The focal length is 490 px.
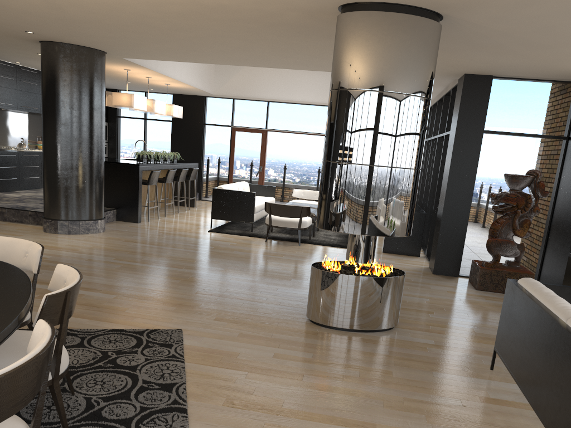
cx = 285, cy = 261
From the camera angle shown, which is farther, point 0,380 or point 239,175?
point 239,175

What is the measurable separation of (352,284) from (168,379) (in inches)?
72.4

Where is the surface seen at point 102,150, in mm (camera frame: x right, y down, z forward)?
(-2840, -1712, 7631)

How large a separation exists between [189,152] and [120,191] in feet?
15.1

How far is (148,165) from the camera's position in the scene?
360 inches

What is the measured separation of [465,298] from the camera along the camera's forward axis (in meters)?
5.94

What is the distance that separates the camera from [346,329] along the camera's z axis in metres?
4.46

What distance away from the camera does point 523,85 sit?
649cm

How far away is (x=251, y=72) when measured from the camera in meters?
12.0

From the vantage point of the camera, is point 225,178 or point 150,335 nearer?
point 150,335

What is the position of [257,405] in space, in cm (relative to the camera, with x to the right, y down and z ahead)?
(-17, 89, 304)

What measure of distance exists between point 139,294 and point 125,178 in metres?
4.57

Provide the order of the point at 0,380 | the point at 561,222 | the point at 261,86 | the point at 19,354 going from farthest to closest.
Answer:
the point at 261,86, the point at 561,222, the point at 19,354, the point at 0,380

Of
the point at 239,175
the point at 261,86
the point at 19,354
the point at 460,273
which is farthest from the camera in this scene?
the point at 239,175

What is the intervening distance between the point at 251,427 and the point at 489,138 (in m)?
5.56

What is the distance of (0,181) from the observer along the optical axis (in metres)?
9.77

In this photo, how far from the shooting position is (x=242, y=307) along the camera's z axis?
486 centimetres

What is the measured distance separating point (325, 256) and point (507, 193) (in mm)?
3098

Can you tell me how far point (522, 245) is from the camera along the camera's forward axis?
6.52 metres

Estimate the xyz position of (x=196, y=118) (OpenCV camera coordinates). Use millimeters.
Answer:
(-2350, -3759, 13007)

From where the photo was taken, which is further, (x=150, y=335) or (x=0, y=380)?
(x=150, y=335)

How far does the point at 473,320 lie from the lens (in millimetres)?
5105

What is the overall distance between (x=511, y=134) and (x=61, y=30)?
234 inches
